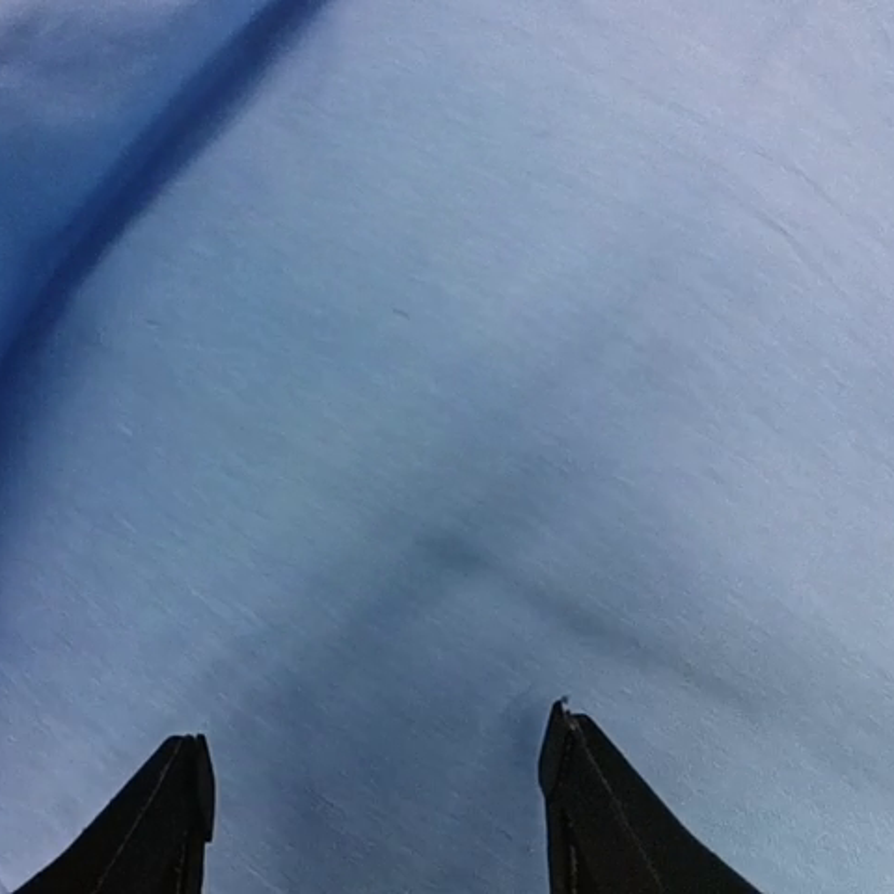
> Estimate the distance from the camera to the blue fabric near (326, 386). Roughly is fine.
Roughly 5 inches from the viewpoint.
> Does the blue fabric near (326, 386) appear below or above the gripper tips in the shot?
The blue fabric near (326, 386) appears above the gripper tips in the shot.
